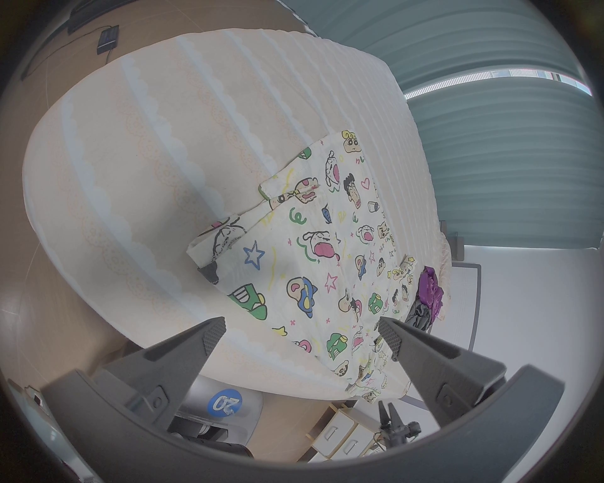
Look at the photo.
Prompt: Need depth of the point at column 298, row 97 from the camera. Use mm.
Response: Looks like 197 millimetres.

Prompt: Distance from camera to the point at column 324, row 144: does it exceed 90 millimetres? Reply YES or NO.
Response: YES

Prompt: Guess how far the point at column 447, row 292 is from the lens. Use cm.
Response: That's 110.0 centimetres.

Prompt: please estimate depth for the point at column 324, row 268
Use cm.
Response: I'd estimate 20.4 centimetres.

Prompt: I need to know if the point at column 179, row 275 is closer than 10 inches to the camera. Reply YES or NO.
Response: YES

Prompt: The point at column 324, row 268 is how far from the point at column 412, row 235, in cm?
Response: It's about 51.2 centimetres.

